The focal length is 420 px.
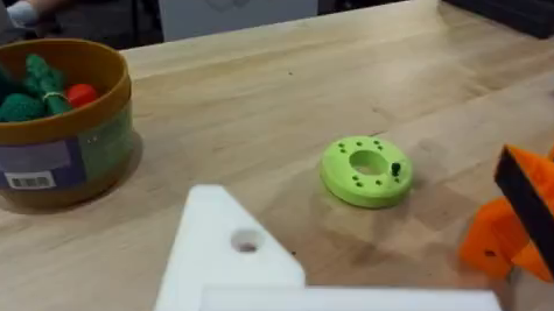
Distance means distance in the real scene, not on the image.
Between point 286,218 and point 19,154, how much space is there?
0.213m

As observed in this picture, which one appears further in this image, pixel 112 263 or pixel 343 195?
pixel 343 195

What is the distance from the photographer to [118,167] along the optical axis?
390 mm

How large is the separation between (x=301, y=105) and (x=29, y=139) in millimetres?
295

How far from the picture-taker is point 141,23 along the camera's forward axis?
2.476 meters

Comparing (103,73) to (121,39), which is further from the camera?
(121,39)

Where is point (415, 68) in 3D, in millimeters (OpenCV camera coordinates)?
(205, -129, 610)

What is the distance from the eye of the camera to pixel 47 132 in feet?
1.039

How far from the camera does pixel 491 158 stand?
0.454 metres

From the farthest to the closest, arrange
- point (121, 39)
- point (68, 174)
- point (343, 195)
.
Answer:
point (121, 39), point (343, 195), point (68, 174)

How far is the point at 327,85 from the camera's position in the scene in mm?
560

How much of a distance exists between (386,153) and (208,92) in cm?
23.7

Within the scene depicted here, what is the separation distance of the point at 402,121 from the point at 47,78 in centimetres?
37.3

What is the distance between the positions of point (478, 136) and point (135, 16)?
2196 mm

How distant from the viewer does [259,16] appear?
1.612 m

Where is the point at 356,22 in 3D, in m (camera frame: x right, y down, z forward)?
(0.139, -0.232, 0.725)

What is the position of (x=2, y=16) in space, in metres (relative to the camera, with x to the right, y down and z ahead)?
(-0.813, -0.414, 1.299)

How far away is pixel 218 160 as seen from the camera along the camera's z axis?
0.436 meters

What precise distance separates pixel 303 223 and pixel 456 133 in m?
0.235

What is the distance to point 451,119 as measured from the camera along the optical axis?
50.9cm

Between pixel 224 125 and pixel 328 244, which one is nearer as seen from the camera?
pixel 328 244

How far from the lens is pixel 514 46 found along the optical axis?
2.249 feet

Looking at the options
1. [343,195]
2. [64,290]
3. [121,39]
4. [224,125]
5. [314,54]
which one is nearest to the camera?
[64,290]
